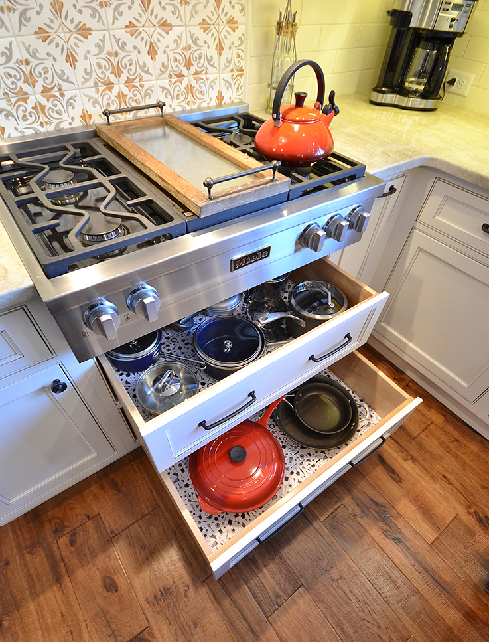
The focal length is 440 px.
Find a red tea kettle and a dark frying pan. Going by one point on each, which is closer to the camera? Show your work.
Red tea kettle: at (298, 124), depth ≈ 106.6 cm
Dark frying pan: at (314, 435), depth ≈ 136.8 cm
Comparison: 106.6 < 136.8
Closer: red tea kettle
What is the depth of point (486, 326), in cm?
143.9
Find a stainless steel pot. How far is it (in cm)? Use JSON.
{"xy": [308, 307], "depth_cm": 127.0}
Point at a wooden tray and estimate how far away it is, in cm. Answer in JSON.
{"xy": [183, 184], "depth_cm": 96.9}
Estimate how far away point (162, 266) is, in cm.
87.9
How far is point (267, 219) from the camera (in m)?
0.984
